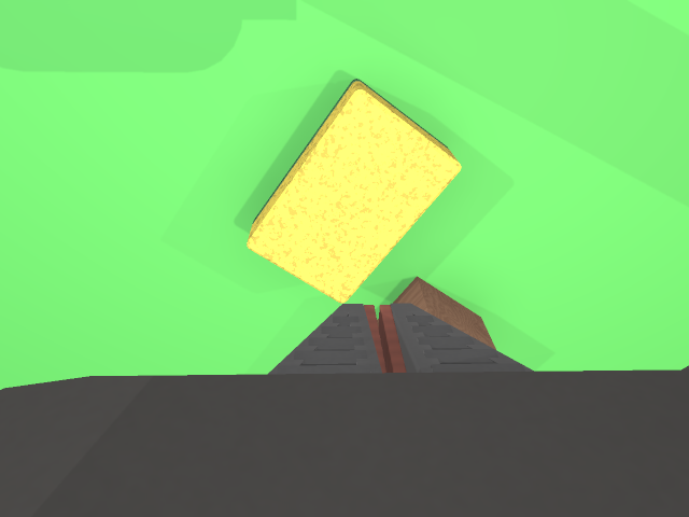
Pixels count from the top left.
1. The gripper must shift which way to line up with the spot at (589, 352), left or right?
Right
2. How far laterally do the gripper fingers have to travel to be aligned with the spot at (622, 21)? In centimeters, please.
14.7 cm right
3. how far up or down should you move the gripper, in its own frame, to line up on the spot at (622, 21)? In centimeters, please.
4.6 cm up
